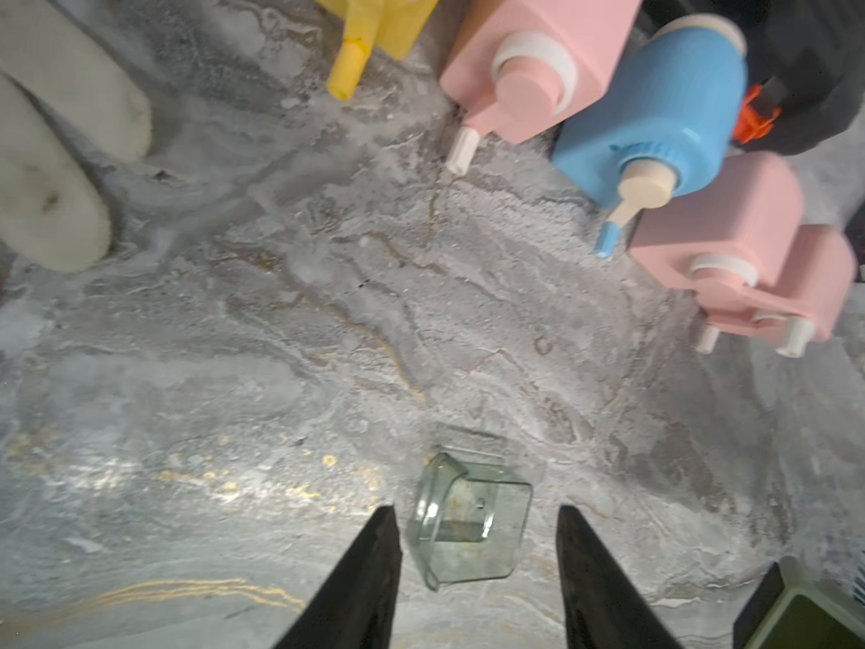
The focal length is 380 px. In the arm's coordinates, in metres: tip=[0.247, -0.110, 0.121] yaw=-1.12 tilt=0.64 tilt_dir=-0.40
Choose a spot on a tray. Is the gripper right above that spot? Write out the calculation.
Tray: at (466, 531)
Spot straight below the gripper: (372, 410)
Error right in the picture ≈ 0.054 m
Error up in the picture ≈ -0.077 m
Picture right, in the arm's axes = (cos(yaw), sin(yaw)) = (cos(-1.12), sin(-1.12)) = (0.436, -0.900)
Picture up, in the arm's axes = (-sin(yaw), cos(yaw)) = (0.900, 0.436)
Move = error right × picture right + error up × picture up = 0.054 × (0.436, -0.900) + (-0.077) × (0.900, 0.436) = (-0.046, -0.082) m
Target = tip + move = (0.247, -0.110) + (-0.046, -0.082) = (0.201, -0.192) m
Distance to move = √((-0.046)² + (-0.082)²) = 0.094 m
Lined up (within 0.02 m)? 0.094 ≥ 0.02, so no
